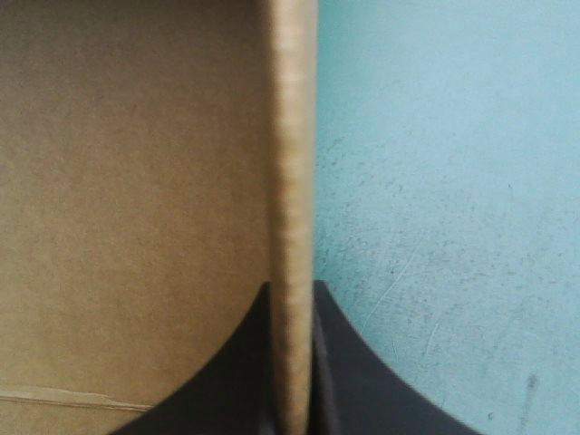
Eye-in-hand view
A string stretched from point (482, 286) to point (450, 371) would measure 0.07 m.
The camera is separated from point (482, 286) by 0.34 m.
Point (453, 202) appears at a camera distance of 0.36 m.
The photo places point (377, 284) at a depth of 0.35 m.
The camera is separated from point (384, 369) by 0.08 m.
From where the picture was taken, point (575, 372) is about 0.31 m away.
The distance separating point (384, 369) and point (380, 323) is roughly 0.27 m.
